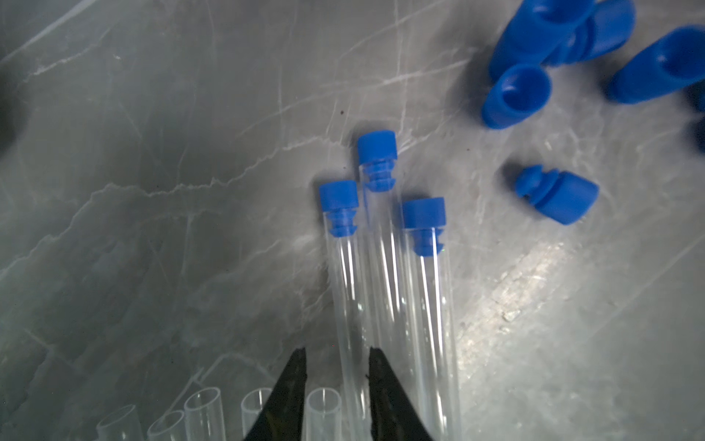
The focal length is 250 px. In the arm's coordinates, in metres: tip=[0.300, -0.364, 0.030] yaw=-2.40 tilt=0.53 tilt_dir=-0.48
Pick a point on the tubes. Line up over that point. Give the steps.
Tubes: pixel (384, 274)
Where the gripper would land: (351, 343)
Gap right in the image ≈ 0.014 m
Gap up in the image ≈ 0.029 m
Image right, in the arm's axes = (cos(yaw), sin(yaw)) = (cos(-2.40), sin(-2.40)) = (-0.737, -0.675)
Image up, in the arm's axes = (-sin(yaw), cos(yaw)) = (0.675, -0.737)
Move = gap right × image right + gap up × image up = 0.014 × (-0.737, -0.675) + 0.029 × (0.675, -0.737) = (0.009, -0.031) m
Target = tip + move = (0.300, -0.364) + (0.009, -0.031) = (0.309, -0.395) m
Length of the move = √(0.009² + (-0.031)²) = 0.032 m
Lined up before moving (within 0.02 m)? 0.032 ≥ 0.02, so no
